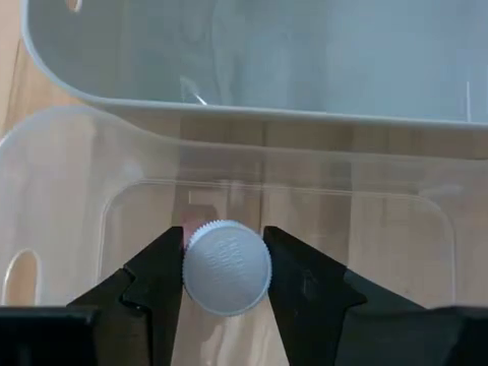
The camera is separated from the white cap near column 225, row 266 by 8.7 centimetres.
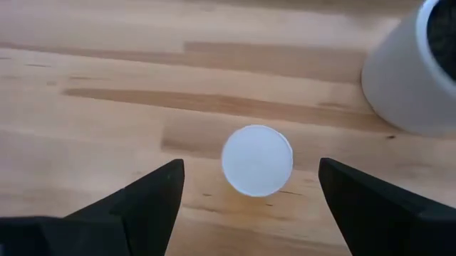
The camera is separated from the white plant pot near column 417, row 71 by 14.9 centimetres.
